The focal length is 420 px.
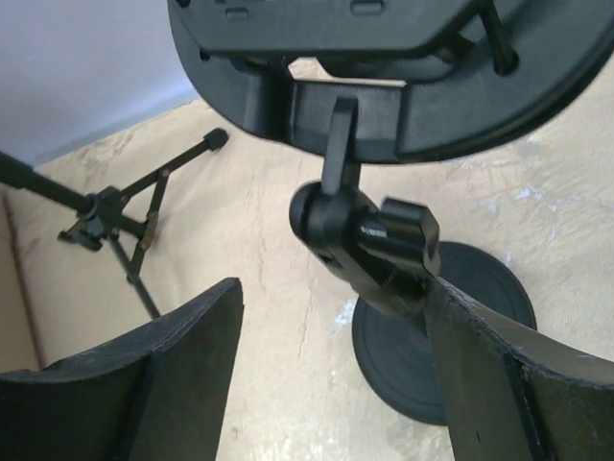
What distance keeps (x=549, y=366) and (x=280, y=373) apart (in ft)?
0.790

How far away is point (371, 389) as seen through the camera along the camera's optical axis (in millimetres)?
257

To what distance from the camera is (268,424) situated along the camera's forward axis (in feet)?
0.912

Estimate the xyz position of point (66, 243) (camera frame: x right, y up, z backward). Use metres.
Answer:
(-0.240, -0.013, -0.432)

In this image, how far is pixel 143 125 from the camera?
450 mm

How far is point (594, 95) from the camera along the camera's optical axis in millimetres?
262

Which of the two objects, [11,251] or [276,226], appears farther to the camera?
[11,251]

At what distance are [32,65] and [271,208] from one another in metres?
0.284

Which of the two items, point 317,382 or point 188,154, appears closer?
point 317,382

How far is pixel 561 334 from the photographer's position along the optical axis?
0.223 m

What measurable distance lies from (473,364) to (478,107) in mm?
59

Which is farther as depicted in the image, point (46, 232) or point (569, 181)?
point (46, 232)

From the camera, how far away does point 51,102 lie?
1.508 feet

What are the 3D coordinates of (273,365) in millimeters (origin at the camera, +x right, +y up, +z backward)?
(-23, -94, -291)

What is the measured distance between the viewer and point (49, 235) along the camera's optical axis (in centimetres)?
44.9

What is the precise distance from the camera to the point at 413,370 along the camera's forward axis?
235mm

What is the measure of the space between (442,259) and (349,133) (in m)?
0.167

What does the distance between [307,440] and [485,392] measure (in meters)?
0.209

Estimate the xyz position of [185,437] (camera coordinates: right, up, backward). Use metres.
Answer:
(-0.025, -0.043, -0.088)

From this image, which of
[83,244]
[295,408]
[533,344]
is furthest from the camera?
[83,244]

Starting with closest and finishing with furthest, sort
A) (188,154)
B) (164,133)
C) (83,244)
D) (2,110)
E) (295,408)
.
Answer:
1. (295,408)
2. (83,244)
3. (188,154)
4. (164,133)
5. (2,110)

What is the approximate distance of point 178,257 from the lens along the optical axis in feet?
1.192

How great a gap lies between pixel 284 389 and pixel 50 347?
0.242m
